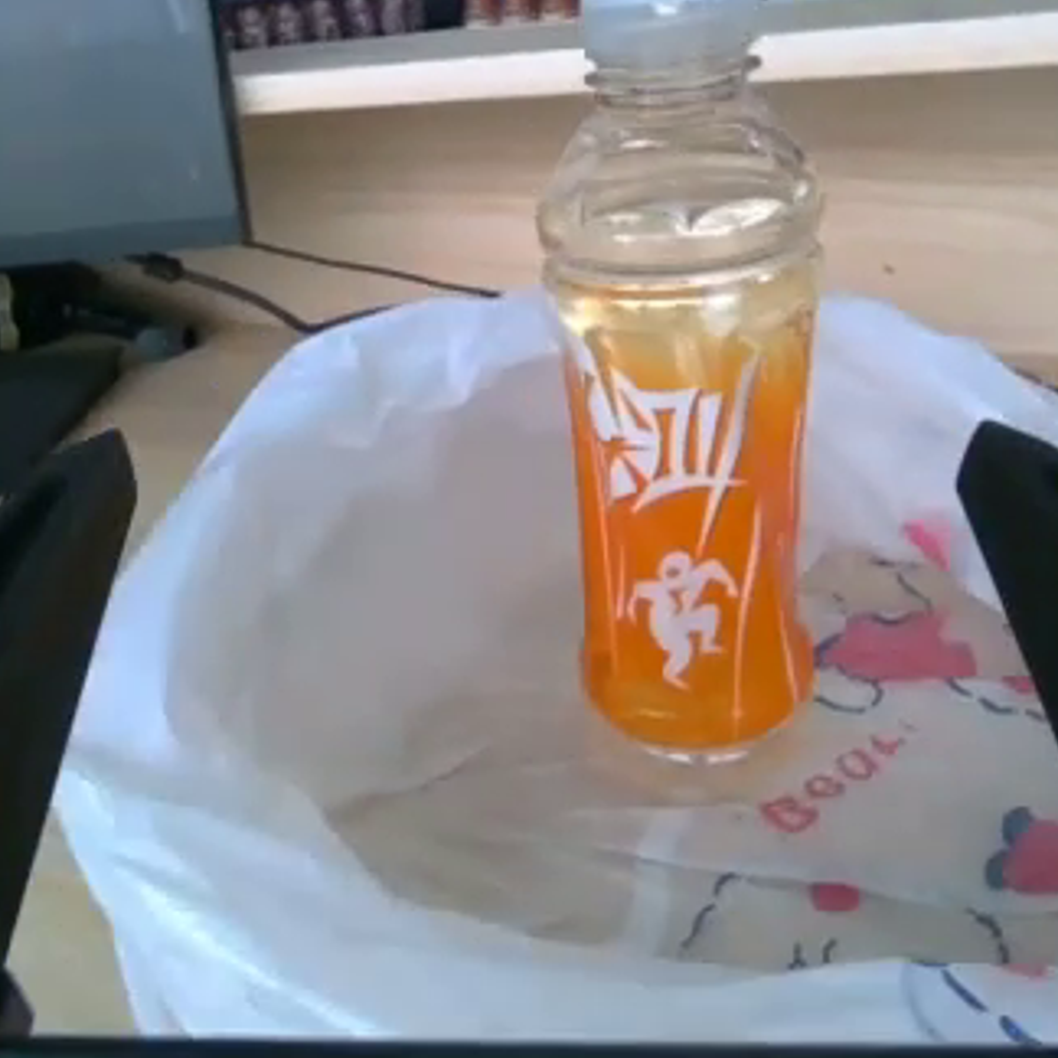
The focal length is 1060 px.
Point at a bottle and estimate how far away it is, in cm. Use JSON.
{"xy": [680, 210], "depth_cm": 24.7}
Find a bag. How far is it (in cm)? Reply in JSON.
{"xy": [439, 919], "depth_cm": 24.8}
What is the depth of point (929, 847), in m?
0.30
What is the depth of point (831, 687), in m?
0.36
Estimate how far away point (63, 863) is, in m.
0.33
